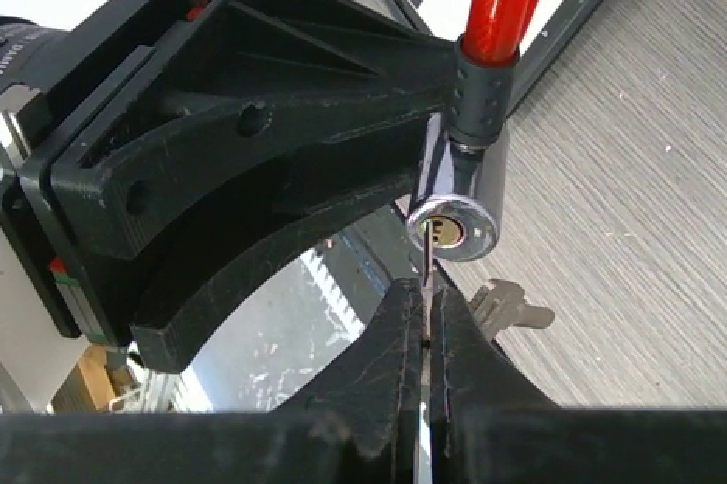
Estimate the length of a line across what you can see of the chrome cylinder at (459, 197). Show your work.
Actual span: about 3.0 cm
Opposite edges: (445, 260), (470, 148)
Span in the image = sqrt((470 - 445)^2 + (260 - 148)^2) = 115 px
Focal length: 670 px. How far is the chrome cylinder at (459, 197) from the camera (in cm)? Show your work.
Distance = focal length * actual span / span in the image = 670 * 3.0 / 115 = 17.5 cm
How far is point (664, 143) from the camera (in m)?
0.314
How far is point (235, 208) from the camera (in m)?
0.189
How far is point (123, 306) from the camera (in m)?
0.163
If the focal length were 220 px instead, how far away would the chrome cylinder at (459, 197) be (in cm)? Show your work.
Distance = focal length * actual span / span in the image = 220 * 3.0 / 115 = 5.7 cm
